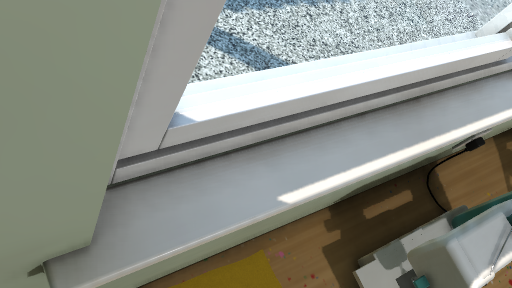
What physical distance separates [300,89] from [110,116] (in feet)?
0.993

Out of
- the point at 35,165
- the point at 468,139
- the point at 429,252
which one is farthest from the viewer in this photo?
the point at 468,139

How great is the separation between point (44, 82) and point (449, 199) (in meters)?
1.385

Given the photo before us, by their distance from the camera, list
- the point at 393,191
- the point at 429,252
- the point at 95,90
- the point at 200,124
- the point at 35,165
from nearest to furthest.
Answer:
the point at 95,90
the point at 35,165
the point at 200,124
the point at 429,252
the point at 393,191

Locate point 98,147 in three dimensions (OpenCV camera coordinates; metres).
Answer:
(-0.079, 0.002, 0.217)

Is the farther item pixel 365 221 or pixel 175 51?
pixel 365 221

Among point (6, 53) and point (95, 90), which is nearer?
point (6, 53)

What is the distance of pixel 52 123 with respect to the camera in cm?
17.8

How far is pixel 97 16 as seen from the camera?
13.3cm

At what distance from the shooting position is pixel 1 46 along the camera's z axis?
0.127 m

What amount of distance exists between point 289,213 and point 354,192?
310 mm

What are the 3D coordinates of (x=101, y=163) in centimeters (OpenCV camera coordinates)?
(-8.4, 1.1, 23.7)

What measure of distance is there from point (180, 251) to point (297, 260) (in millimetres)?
671

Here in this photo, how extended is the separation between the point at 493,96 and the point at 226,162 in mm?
528

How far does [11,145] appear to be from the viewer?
179mm

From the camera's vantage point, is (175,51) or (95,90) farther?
(175,51)

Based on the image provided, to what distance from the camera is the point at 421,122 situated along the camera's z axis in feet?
2.119

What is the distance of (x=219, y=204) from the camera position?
18.07 inches

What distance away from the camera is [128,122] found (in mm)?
321

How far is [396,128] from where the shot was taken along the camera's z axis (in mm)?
619

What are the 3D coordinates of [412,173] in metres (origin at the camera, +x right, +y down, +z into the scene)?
(0.481, 0.091, 1.334)

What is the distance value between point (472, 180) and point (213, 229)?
1.240m

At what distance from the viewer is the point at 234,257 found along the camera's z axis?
0.991 meters
